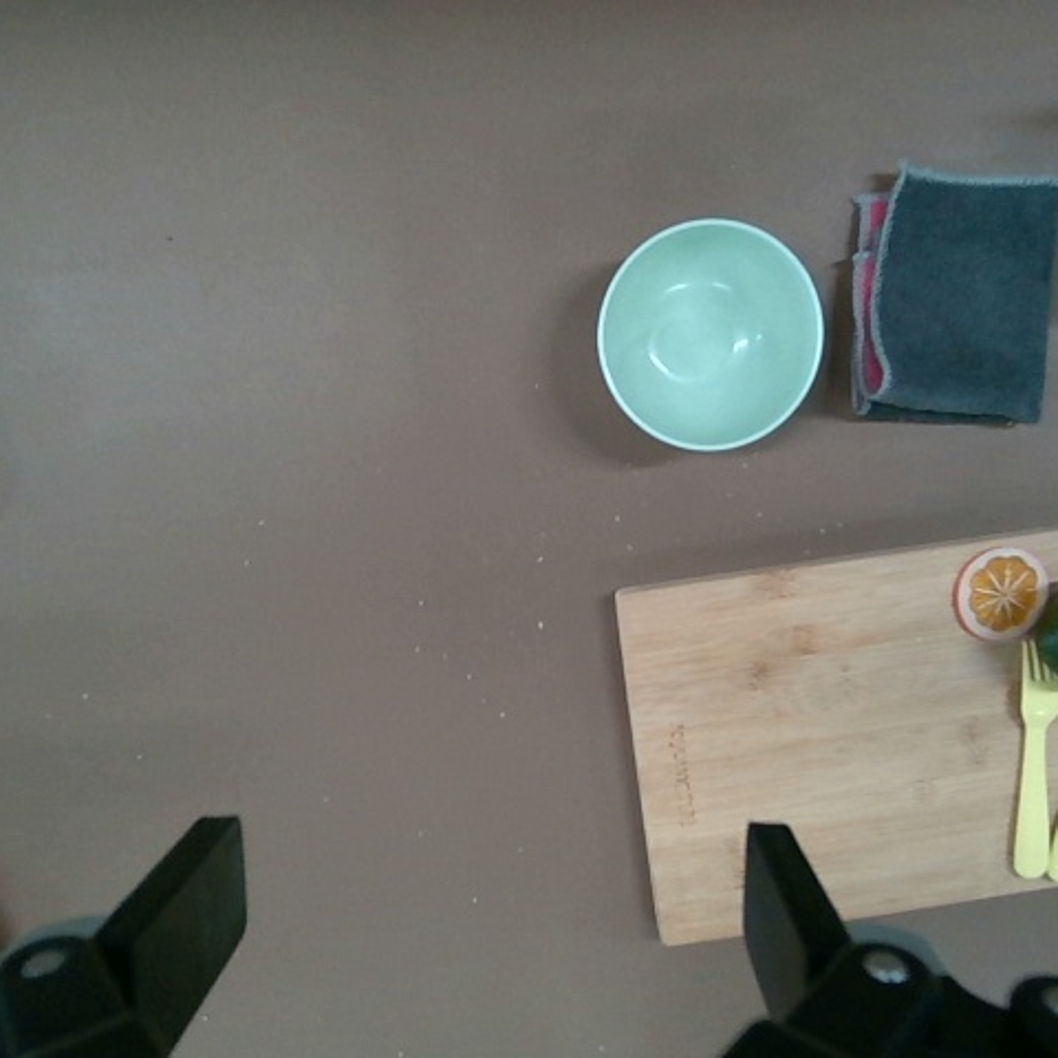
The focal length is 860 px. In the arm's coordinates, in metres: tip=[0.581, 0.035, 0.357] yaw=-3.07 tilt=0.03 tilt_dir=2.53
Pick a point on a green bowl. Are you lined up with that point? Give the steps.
Green bowl: at (713, 314)
Where the gripper would land: (523, 554)
Gap right in the image ≈ 0.108 m
Gap up in the image ≈ 0.139 m
Image right, in the arm's axes = (cos(yaw), sin(yaw)) = (cos(-3.07), sin(-3.07)) = (-0.997, -0.072)
Image up, in the arm's axes = (-sin(yaw), cos(yaw)) = (0.072, -0.997)
Move = gap right · image right + gap up · image up = 0.108 · (-0.997, -0.072) + 0.139 · (0.072, -0.997) = (-0.098, -0.146) m
Goal = tip + move = (0.581, 0.035) + (-0.098, -0.146) = (0.483, -0.111) m
Length of the move = √((-0.098)² + (-0.146)²) = 0.176 m
Lined up (within 0.02 m)? 0.176 ≥ 0.02, so no
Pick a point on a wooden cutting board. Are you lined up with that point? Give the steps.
Wooden cutting board: at (821, 699)
Where the gripper would land: (523, 554)
Gap right in the image ≈ 0.180 m
Gap up in the image ≈ -0.090 m
Image right, in the arm's axes = (cos(yaw), sin(yaw)) = (cos(-3.07), sin(-3.07)) = (-0.997, -0.072)
Image up, in the arm's axes = (-sin(yaw), cos(yaw)) = (0.072, -0.997)
Move = gap right · image right + gap up · image up = 0.180 · (-0.997, -0.072) + (-0.090) · (0.072, -0.997) = (-0.186, 0.077) m
Goal = tip + move = (0.581, 0.035) + (-0.186, 0.077) = (0.395, 0.112) m
Length of the move = √((-0.186)² + 0.077²) = 0.201 m
Lined up (within 0.02 m)? 0.201 ≥ 0.02, so no
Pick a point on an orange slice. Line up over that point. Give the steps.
Orange slice: at (1001, 585)
Where the gripper would land: (523, 554)
Gap right in the image ≈ 0.285 m
Gap up in the image ≈ -0.019 m
Image right, in the arm's axes = (cos(yaw), sin(yaw)) = (cos(-3.07), sin(-3.07)) = (-0.997, -0.072)
Image up, in the arm's axes = (-sin(yaw), cos(yaw)) = (0.072, -0.997)
Move = gap right · image right + gap up · image up = 0.285 · (-0.997, -0.072) + (-0.019) · (0.072, -0.997) = (-0.286, -0.002) m
Goal = tip + move = (0.581, 0.035) + (-0.286, -0.002) = (0.295, 0.033) m
Length of the move = √((-0.286)² + (-0.002)²) = 0.286 m
Lined up already (within 0.02 m)? 0.286 ≥ 0.02, so no
